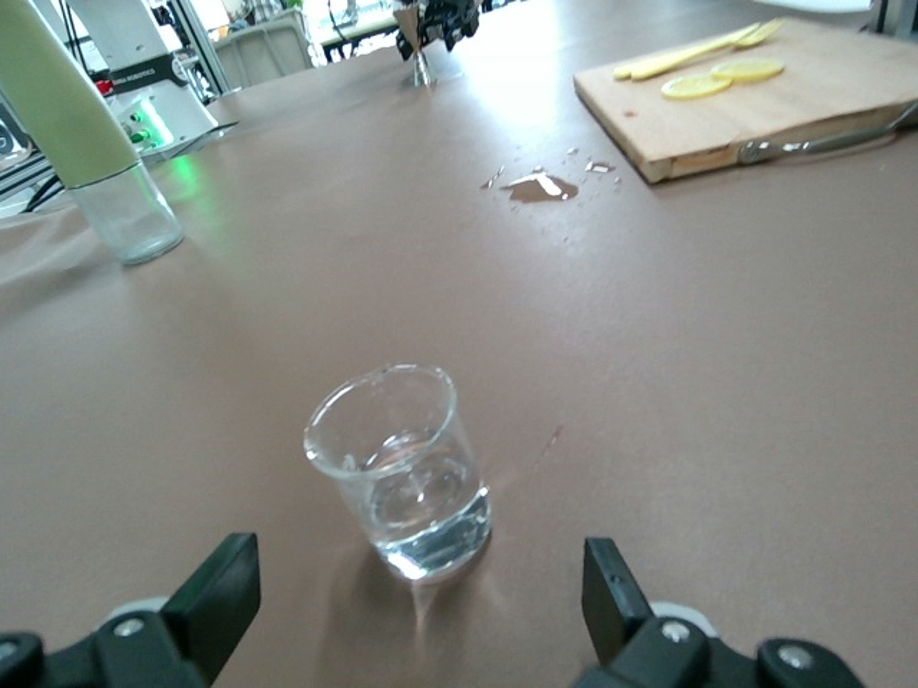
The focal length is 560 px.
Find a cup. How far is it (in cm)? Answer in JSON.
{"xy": [403, 473], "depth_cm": 15.9}
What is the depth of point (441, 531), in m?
0.17
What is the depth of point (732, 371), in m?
0.23
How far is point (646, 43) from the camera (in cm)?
76.4
